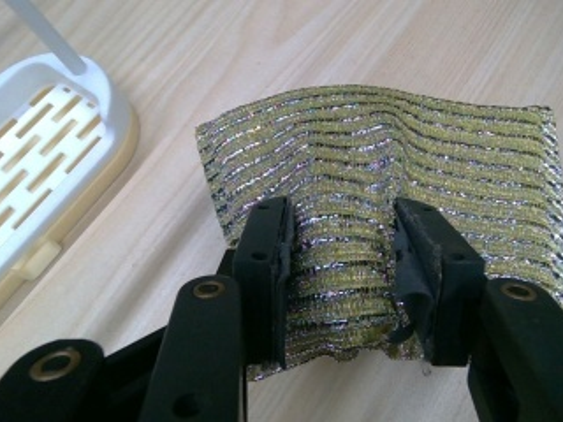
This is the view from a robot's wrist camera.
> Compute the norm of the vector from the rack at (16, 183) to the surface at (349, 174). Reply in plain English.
The estimated distance from the surface at (349, 174) to the rack at (16, 183) is 0.157m.
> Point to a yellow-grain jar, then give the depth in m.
I don't see a yellow-grain jar.
